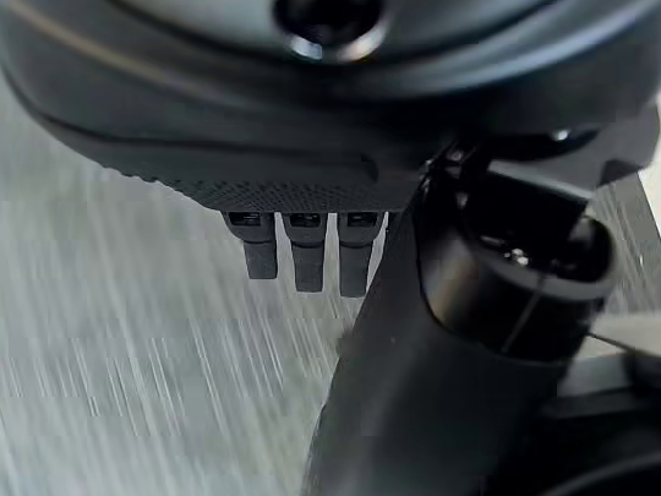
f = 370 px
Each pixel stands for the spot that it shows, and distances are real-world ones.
how far is it the spot at pixel (387, 381) to the spot at pixel (17, 426)

roughly 80 cm

how far is it the spot at pixel (72, 334) to the spot at pixel (331, 173)

roughly 71 cm

how far is it the spot at pixel (113, 432) to the spot at pixel (263, 191)

roughly 70 cm

